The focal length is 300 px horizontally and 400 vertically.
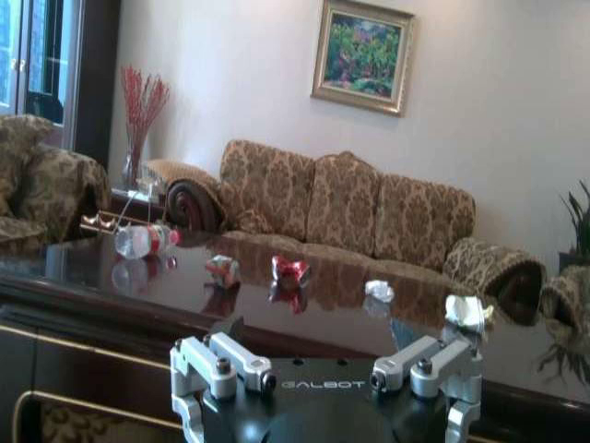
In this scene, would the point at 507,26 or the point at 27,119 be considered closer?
the point at 27,119

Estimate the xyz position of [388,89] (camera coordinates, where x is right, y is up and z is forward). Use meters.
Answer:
(0.774, 0.876, 2.571)

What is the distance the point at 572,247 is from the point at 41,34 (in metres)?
4.521

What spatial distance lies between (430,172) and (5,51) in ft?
11.557

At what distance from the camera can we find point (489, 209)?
2.559 m

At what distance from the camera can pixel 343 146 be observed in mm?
2617

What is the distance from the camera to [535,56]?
8.187 ft

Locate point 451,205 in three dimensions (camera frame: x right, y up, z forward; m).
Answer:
(1.163, 0.117, 2.275)

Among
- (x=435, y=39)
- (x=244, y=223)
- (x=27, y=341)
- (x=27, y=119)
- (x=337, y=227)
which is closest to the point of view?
(x=27, y=341)

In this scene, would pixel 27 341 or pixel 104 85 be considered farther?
pixel 104 85

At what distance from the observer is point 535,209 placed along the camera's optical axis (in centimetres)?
253.4

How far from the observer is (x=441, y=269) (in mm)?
2239

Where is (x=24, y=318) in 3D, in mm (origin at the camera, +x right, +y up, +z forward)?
(-556, -142, 601)

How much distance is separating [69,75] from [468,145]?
3251 mm

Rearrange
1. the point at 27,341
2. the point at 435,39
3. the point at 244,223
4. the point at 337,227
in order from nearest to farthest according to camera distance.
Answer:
the point at 27,341
the point at 244,223
the point at 337,227
the point at 435,39

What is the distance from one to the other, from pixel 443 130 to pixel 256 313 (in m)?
2.476

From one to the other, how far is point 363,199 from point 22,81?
2.733 m

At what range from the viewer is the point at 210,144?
2.676 meters

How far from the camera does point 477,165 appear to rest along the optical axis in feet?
8.380

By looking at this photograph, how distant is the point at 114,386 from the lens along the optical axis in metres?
0.601

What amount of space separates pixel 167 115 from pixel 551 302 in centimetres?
294.8

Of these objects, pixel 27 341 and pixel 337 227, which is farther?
pixel 337 227

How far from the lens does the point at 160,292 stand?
616 millimetres
